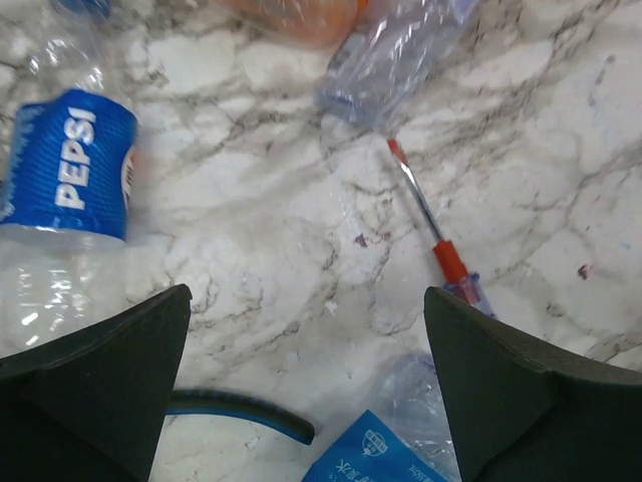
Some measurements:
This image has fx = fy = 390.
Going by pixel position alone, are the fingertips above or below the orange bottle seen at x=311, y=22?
Below
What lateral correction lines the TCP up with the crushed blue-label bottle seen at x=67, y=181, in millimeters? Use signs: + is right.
-122
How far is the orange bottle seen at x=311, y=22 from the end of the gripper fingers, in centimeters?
17.8
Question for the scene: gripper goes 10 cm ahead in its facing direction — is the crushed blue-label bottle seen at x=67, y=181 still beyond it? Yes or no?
No
